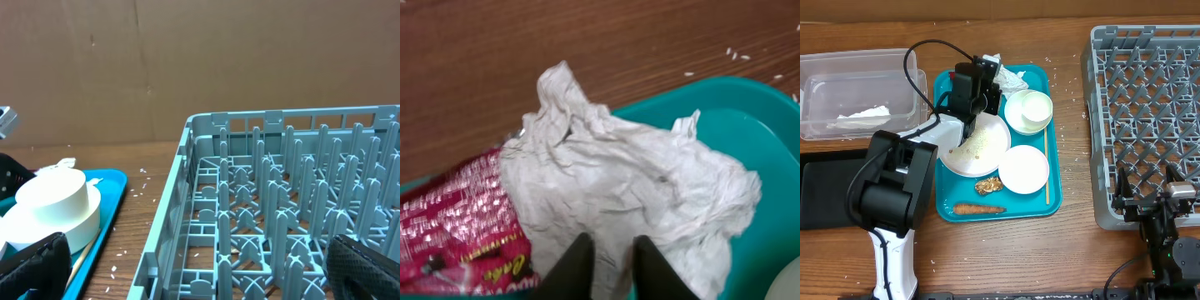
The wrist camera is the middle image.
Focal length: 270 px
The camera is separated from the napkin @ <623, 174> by 11.2 cm.
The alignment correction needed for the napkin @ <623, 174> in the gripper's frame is 0.4 cm to the right and 1.4 cm up.
